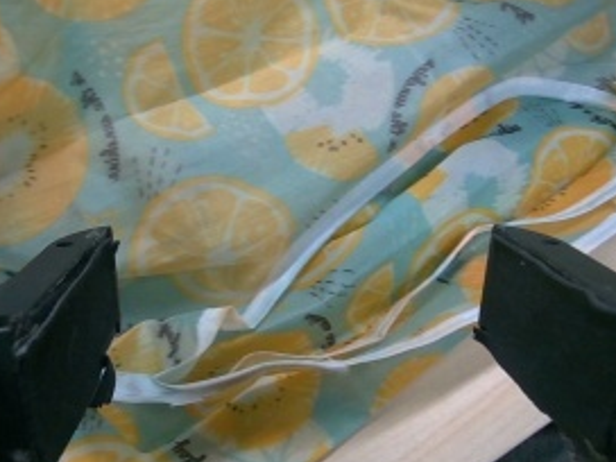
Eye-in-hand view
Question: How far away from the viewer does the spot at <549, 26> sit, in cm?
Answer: 18cm

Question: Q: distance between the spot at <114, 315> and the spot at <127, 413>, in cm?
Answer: 7cm

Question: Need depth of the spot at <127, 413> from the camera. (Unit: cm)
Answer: 15cm

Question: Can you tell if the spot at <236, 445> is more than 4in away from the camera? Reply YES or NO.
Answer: YES

